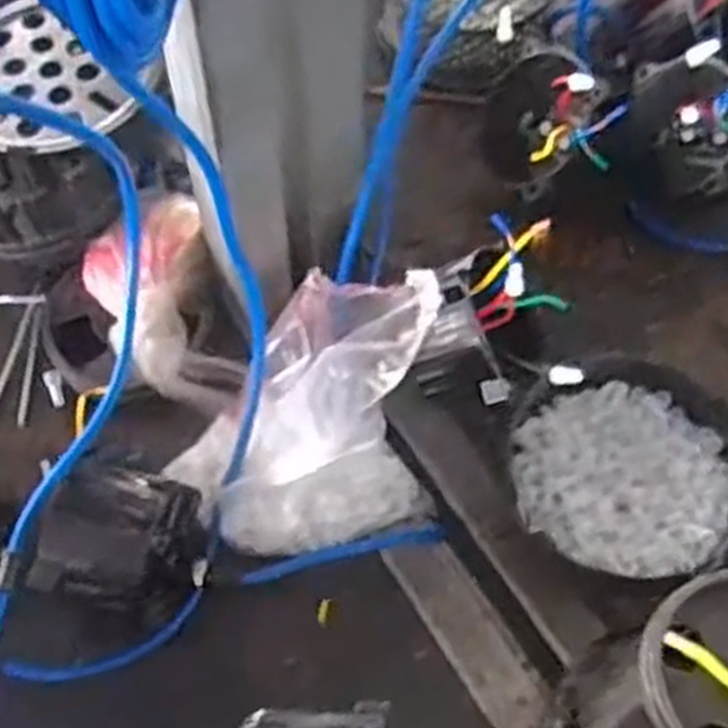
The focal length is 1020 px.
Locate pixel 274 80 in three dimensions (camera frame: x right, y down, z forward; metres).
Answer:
(-0.044, -0.139, 0.510)

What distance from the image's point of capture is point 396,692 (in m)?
0.589

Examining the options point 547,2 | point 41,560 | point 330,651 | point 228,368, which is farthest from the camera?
point 547,2

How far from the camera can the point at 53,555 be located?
0.539 metres

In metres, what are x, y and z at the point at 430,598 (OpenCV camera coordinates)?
(0.040, 0.142, 0.615)

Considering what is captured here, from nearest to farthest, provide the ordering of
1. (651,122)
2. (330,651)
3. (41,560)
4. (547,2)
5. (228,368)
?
(41,560), (330,651), (228,368), (651,122), (547,2)

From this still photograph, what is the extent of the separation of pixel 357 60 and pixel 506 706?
369mm

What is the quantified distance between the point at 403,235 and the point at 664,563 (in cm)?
29.9

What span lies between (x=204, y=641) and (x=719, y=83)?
49.5 cm

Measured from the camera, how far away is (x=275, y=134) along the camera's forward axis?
0.540 m

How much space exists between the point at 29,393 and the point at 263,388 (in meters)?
0.178

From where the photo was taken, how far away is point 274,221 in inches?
23.55

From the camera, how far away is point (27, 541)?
542 millimetres

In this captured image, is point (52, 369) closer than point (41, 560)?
No

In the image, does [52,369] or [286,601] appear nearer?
[286,601]

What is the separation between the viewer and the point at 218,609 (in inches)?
23.53

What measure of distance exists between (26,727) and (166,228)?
1.050 feet

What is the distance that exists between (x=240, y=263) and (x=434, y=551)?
0.704ft

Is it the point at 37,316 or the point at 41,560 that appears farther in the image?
the point at 37,316

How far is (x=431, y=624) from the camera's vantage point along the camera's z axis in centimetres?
60.8

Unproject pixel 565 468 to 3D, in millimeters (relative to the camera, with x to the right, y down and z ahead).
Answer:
(126, 66, 644)

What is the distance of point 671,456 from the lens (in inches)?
25.30

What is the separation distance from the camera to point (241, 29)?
0.469 meters
